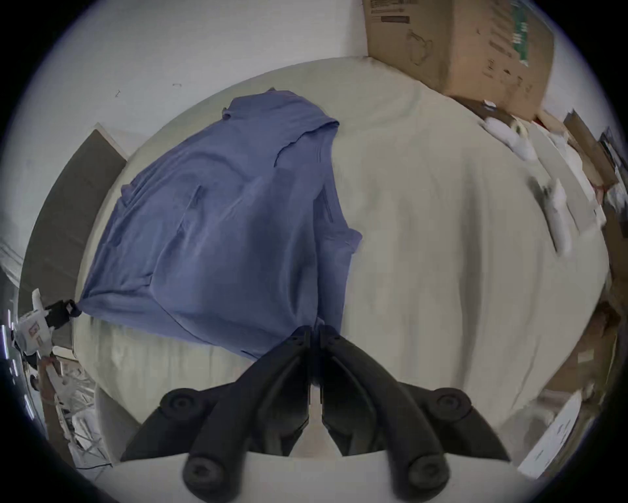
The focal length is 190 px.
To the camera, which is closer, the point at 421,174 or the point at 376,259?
the point at 376,259

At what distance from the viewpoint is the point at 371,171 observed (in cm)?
19.2

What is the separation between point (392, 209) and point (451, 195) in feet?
0.261

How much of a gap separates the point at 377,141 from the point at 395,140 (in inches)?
1.07

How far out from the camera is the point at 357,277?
150 millimetres

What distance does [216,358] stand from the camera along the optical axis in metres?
0.143

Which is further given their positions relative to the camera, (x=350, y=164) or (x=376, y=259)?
(x=350, y=164)

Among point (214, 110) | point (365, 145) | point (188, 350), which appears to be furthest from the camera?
point (214, 110)

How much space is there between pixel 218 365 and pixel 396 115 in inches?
16.29

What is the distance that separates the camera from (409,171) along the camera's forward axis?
184mm

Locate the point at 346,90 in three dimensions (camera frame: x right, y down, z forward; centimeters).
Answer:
(7.1, -35.3, 30.4)

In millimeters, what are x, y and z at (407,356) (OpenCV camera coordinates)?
(71, 80, 117)

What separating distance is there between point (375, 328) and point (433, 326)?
0.049 metres

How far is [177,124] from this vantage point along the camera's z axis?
0.514 metres

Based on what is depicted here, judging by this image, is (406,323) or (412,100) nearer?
(406,323)

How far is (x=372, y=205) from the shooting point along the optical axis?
174mm

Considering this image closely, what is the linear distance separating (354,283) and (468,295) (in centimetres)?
10.5

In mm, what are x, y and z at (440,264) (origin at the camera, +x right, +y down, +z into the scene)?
(111, 11, 139)

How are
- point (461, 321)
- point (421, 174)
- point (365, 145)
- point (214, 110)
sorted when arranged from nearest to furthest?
point (461, 321)
point (421, 174)
point (365, 145)
point (214, 110)

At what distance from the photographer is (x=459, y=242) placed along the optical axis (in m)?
0.142

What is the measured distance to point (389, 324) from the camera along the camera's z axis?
130mm

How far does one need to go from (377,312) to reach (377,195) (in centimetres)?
11.4

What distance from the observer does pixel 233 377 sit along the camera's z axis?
13.2 centimetres
